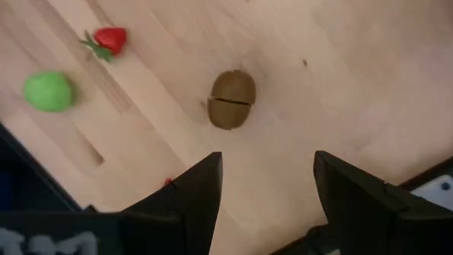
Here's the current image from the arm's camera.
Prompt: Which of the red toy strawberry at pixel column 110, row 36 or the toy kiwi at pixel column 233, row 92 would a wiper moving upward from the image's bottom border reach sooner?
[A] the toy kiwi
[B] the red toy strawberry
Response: A

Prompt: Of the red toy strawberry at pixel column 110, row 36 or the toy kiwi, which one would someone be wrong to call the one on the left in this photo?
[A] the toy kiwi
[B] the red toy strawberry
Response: A

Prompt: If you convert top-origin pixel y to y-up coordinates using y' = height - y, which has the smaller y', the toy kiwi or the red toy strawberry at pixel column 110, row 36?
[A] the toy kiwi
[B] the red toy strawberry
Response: A

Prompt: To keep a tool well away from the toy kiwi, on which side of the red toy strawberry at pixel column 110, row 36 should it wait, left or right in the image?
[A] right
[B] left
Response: B

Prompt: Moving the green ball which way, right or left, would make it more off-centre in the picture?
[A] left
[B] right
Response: A

